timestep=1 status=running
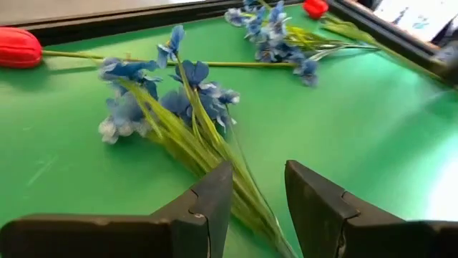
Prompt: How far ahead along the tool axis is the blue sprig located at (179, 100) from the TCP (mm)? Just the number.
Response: 87

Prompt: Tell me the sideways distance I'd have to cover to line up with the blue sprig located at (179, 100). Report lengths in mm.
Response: 52 to the left

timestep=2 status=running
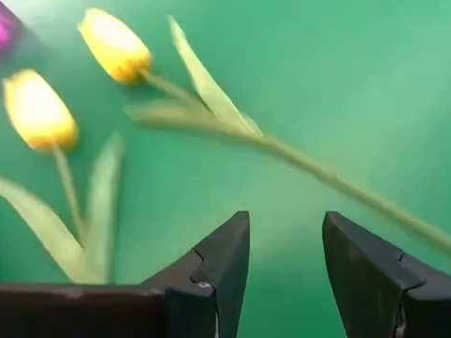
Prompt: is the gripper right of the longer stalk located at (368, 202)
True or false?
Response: false

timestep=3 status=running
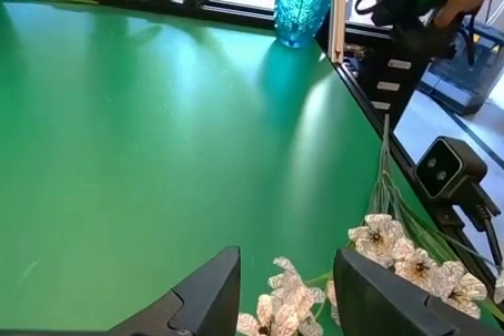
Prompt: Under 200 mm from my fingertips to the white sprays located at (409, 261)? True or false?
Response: true

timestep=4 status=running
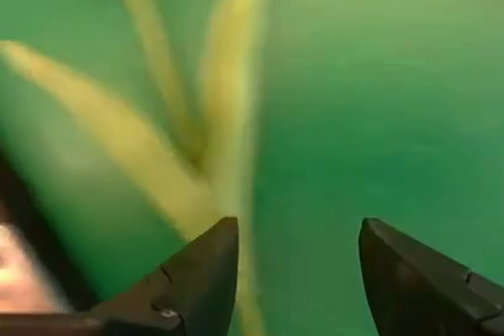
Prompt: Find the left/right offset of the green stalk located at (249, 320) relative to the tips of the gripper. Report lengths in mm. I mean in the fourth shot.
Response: 10 to the left

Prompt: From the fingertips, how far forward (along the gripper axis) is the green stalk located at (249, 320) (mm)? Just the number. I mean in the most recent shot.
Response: 23

